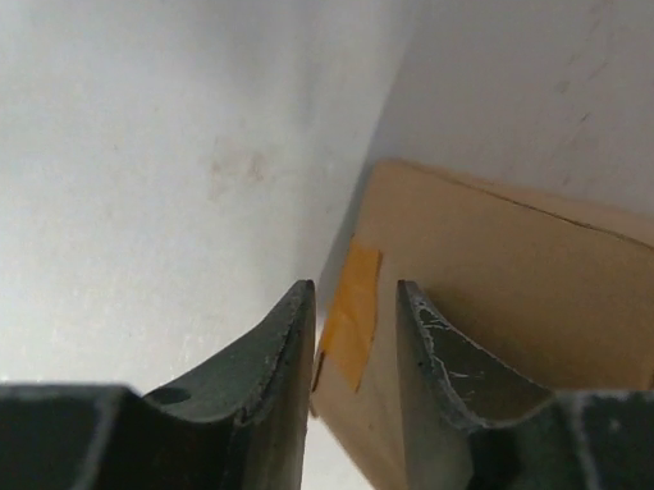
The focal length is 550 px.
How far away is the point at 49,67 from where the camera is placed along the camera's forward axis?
140 millimetres

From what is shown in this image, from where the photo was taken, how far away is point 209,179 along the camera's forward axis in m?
0.170

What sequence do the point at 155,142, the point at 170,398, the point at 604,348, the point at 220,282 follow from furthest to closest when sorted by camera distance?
the point at 220,282 → the point at 155,142 → the point at 604,348 → the point at 170,398

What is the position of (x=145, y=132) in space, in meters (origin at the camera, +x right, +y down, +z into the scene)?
(-0.051, -0.032, 0.156)

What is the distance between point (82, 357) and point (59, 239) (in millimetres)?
44

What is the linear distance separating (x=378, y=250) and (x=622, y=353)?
3.57 inches

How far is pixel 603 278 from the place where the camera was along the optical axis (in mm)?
100

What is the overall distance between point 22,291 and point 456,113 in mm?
149

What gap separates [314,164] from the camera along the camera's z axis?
180mm

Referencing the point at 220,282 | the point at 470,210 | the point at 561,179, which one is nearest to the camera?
the point at 470,210

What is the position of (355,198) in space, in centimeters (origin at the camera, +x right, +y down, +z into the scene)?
(1.0, -1.6, 19.2)

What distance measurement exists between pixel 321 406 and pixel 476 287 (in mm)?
84

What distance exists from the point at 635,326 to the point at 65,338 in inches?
6.36

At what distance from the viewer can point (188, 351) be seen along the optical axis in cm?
19.8

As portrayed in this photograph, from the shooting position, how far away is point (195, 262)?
18.2cm

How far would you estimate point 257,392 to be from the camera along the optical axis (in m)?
0.078

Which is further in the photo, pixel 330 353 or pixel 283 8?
pixel 330 353

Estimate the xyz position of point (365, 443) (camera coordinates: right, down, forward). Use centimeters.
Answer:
(1.1, 5.8, 16.2)

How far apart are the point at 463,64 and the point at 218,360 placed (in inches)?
5.31

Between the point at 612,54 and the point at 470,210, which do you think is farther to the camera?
the point at 612,54

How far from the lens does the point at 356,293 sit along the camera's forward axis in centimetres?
18.5

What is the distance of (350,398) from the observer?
17.4 centimetres
